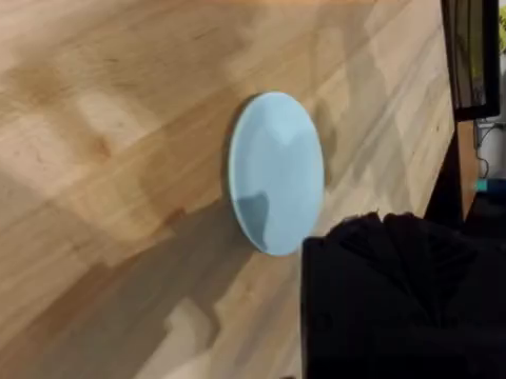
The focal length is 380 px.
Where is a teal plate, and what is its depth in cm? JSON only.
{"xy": [276, 166], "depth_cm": 26.9}
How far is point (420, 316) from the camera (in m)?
0.129
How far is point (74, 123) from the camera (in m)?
0.157
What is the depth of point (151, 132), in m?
0.189
